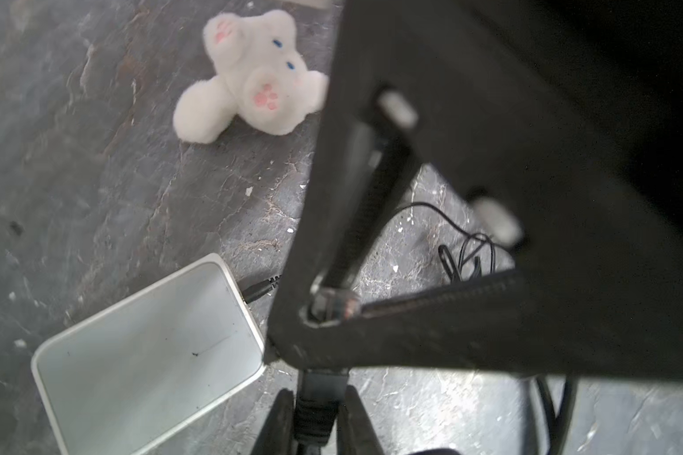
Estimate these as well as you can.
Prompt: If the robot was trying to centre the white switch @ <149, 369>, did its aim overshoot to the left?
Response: no

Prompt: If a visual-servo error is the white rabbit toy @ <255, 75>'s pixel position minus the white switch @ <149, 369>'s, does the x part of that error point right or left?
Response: right

